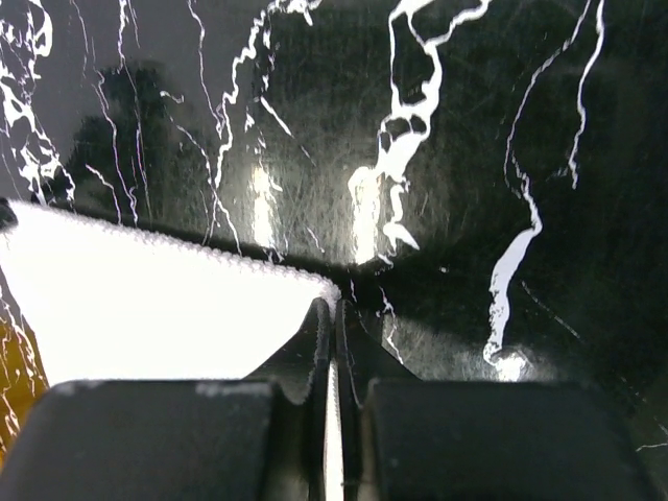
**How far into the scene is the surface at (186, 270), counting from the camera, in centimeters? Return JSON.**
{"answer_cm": 18.8}

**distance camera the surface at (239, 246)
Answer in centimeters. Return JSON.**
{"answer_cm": 17.6}

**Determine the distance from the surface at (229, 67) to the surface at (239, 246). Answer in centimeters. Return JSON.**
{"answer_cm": 7.1}

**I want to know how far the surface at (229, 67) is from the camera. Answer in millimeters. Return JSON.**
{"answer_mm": 152}

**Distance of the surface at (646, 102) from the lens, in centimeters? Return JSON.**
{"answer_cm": 10.0}

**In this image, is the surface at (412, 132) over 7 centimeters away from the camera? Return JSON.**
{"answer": true}

